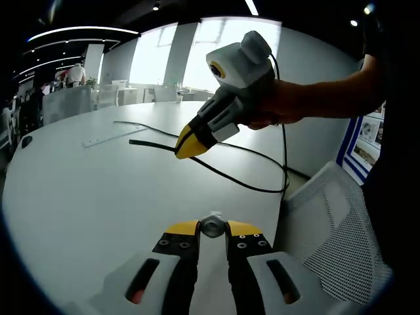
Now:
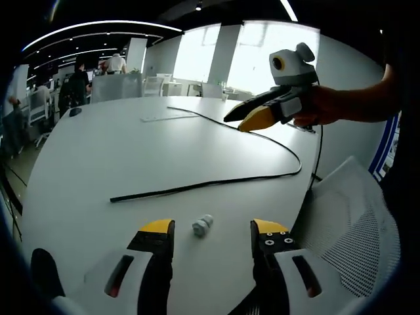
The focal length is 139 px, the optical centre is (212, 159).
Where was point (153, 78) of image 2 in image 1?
[109, 86]
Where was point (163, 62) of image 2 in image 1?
[119, 68]
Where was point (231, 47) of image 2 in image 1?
[187, 46]
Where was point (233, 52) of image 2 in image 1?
[189, 51]
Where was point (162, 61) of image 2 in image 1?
[118, 66]
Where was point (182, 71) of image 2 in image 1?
[137, 76]
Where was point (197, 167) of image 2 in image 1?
[141, 208]
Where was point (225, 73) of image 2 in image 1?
[181, 73]
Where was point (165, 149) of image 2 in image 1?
[105, 187]
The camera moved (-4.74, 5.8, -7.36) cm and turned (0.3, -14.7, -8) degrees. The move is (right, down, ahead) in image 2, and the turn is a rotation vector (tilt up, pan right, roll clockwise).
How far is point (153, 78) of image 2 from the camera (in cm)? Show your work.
Same point in image 1: (109, 86)
Lens distortion: too large to triangulate
Depth by eye ~ 259.5 cm
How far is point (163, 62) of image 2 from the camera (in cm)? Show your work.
Same point in image 1: (119, 68)
Lens distortion: too large to triangulate
Depth by eye ~ 441.8 cm
